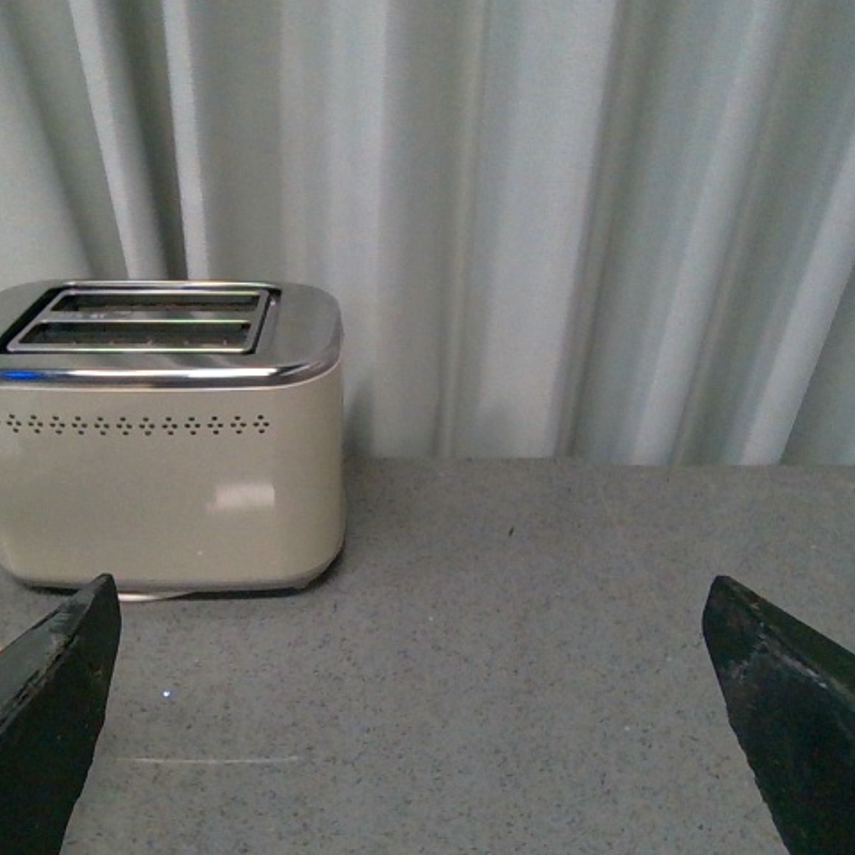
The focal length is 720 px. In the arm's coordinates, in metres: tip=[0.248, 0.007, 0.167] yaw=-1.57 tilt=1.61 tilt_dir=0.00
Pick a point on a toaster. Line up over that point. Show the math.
Toaster: pixel (149, 426)
Going straight down, the gripper lands: below the image
Error right in the image ≈ -0.124 m
Error up in the image ≈ 0.295 m
Image right, in the arm's axes = (cos(yaw), sin(yaw)) = (cos(-1.57), sin(-1.57)) = (0.001, -1.000)
Image up, in the arm's axes = (-sin(yaw), cos(yaw)) = (1.000, 0.001)
Move = error right * image right + error up * image up = -0.124 * (0.001, -1.000) + 0.295 * (1.000, 0.001) = (0.295, 0.124) m
Target = tip + move = (0.248, 0.007) + (0.295, 0.124) = (0.543, 0.131) m
Distance to move = sqrt(0.295^2 + 0.124^2) = 0.320 m
Lined up already (within 0.02 m)? 0.320 >= 0.02, so no
